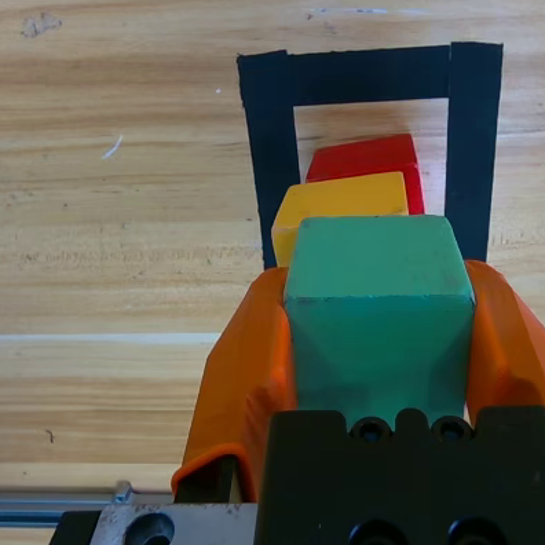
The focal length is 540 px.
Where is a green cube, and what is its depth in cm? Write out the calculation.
Position in the image: (376, 313)
Opposite edges: (289, 321), (472, 321)
Size in the image = 472 - 289 = 183 px
Real size ≈ 3.9 cm
Depth = focal length * real size / size in the image = 540 * 3.9 / 183 = 11.5 cm
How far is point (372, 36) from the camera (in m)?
0.206
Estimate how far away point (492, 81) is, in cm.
21.1
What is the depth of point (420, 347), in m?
0.117
